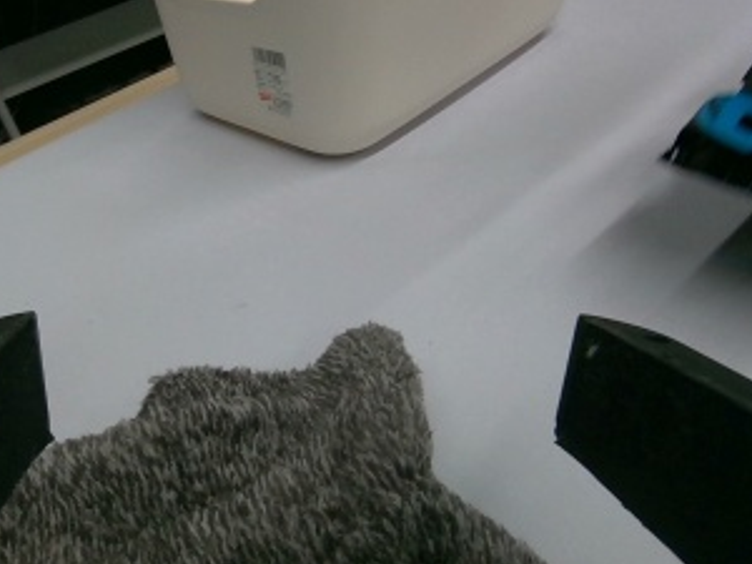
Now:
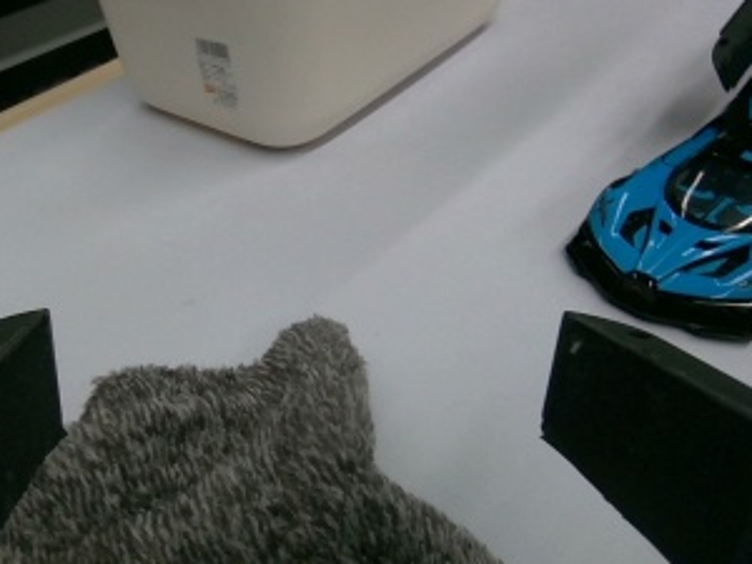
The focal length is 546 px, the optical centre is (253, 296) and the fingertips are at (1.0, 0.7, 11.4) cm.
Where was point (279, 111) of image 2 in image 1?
[334, 118]
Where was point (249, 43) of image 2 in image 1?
[307, 51]
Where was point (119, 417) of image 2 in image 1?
[176, 415]
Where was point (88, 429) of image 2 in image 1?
[147, 426]
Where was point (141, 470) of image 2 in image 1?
[197, 467]
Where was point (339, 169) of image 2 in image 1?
[394, 176]
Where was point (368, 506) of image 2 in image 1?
[427, 514]
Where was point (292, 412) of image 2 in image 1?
[348, 417]
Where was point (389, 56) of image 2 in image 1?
[447, 63]
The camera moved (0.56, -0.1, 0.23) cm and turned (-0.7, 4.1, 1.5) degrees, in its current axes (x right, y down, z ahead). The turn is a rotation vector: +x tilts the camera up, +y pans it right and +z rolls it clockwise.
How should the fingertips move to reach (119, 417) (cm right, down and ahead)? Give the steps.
Match in image 1: (176, 415)
Lens distortion: small
With the camera's turn undone = (176, 415) rotated by (0.7, -4.1, -1.5) degrees = (139, 412)
Parallax in x = 139 - 119 = 20 px
Pixels from centre = 139 - 253 = -114 px
Depth = (focal length * move right - pixels from centre * move ahead) / parallax = (546 * 0.56 - (-114) * 0.23) / 20 = (305.76 - (-26.22)) / 20 = 331.98 / 20 = 16.6 cm
Right of the camera = (x - centre x) * depth / focal length = (119 - 253) * 16.6 / 546 = -4.1 cm
Down from the camera = (y - centre y) * depth / focal length = (417 - 296) * 16.6 / 546 = 3.7 cm
From the fingertips = (right, down, depth) - fingertips = (-4.1, 3.7, 16.6) - (1.0, 0.7, 11.4) = (-5.1, 3.0, 5.2) cm
Between the fingers? no
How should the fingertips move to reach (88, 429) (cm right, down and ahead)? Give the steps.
Match in image 1: (147, 426)
Lens distortion: small
With the camera's turn undone = (147, 426) rotated by (0.7, -4.1, -1.5) degrees = (110, 424)
Parallax in x = 110 - 88 = 22 px
Pixels from centre = 110 - 253 = -143 px
Depth = (focal length * move right - pixels from centre * move ahead) / parallax = (546 * 0.56 - (-143) * 0.23) / 22 = (305.76 - (-32.89)) / 22 = 338.65 / 22 = 15.4 cm
Right of the camera = (x - centre x) * depth / focal length = (88 - 253) * 15.4 / 546 = -4.7 cm
Down from the camera = (y - centre y) * depth / focal length = (429 - 296) * 15.4 / 546 = 3.8 cm
From the fingertips = (right, down, depth) - fingertips = (-4.7, 3.8, 15.4) - (1.0, 0.7, 11.4) = (-5.7, 3.1, 4.0) cm
Between the fingers? no
